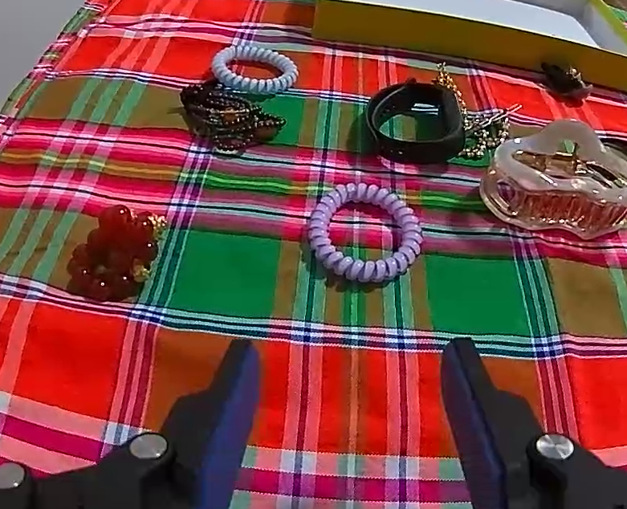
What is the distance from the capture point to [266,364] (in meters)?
0.179

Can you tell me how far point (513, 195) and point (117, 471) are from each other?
0.203 meters

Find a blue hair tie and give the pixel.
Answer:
[254,70]

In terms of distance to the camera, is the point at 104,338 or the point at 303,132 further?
the point at 303,132

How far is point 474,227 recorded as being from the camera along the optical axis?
229 mm

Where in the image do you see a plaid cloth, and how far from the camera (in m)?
[356, 379], 0.177 m

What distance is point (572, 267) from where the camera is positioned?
0.707ft

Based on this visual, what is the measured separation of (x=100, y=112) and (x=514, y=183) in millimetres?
227

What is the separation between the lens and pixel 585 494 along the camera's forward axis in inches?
2.43

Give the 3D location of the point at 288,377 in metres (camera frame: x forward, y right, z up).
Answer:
(0.177, -0.009, -0.045)

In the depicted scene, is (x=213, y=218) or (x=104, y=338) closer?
(x=104, y=338)

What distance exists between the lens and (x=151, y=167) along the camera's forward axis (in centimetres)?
24.0

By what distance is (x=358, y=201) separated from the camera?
0.231 meters

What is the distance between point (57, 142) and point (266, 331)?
6.46 inches

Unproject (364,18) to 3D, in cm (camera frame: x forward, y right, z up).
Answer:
(30.6, 3.3, 16.0)

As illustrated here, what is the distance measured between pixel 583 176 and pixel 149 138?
0.739 ft

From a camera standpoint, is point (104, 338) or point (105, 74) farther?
point (105, 74)

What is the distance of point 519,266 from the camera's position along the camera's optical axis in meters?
0.215

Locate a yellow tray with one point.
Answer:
[469,34]

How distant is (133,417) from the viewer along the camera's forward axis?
16.4 centimetres
